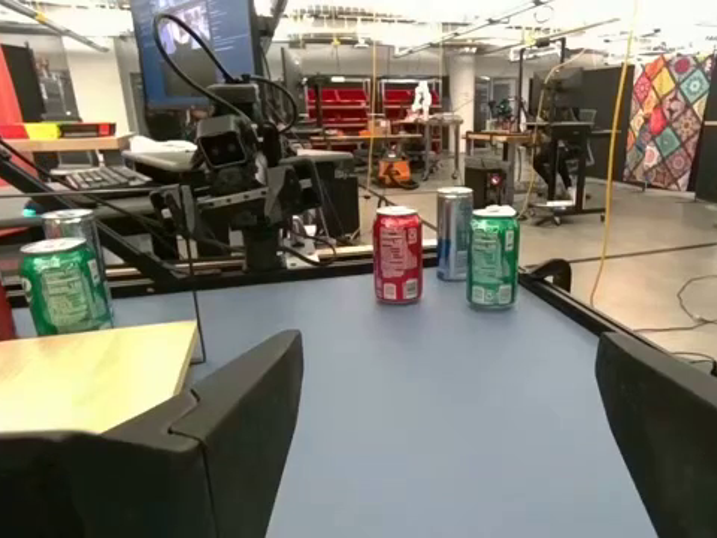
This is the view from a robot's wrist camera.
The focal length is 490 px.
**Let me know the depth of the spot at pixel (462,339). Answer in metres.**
Maybe 0.547 m.

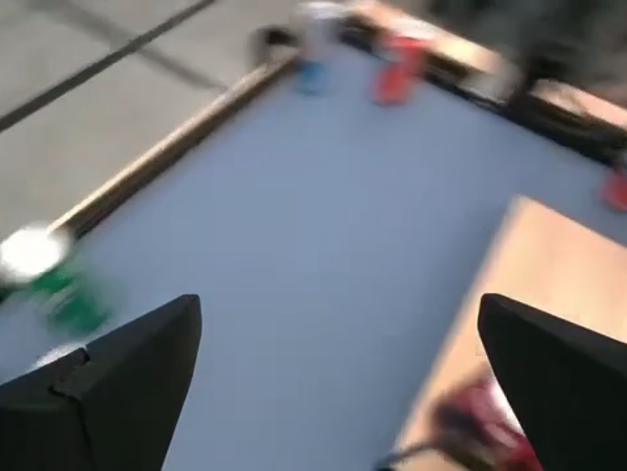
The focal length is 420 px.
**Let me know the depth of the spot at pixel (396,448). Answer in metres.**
Maybe 0.419 m.

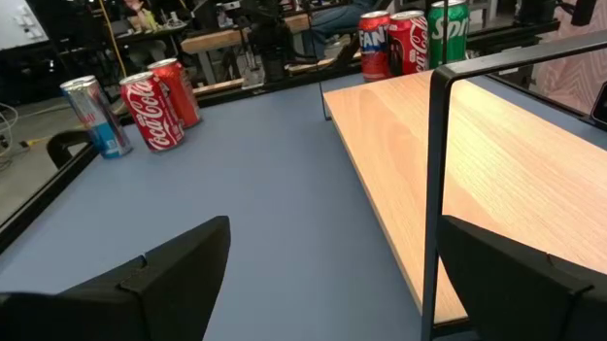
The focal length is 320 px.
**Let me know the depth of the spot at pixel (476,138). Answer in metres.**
Maybe 0.307 m.

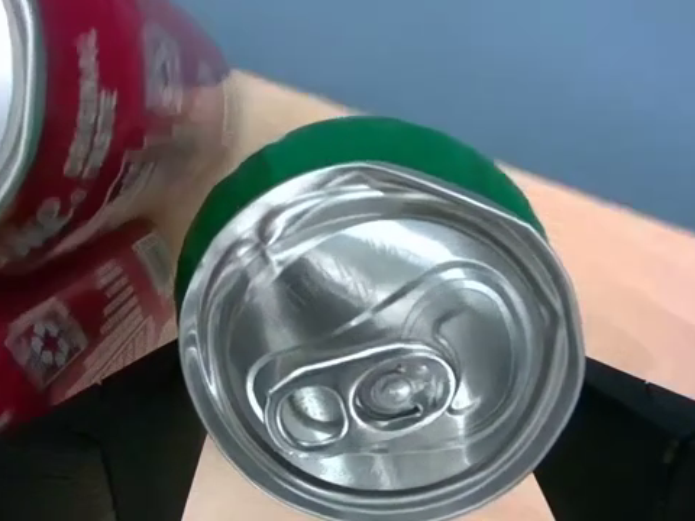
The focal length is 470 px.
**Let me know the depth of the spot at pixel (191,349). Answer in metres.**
Maybe 0.073 m.

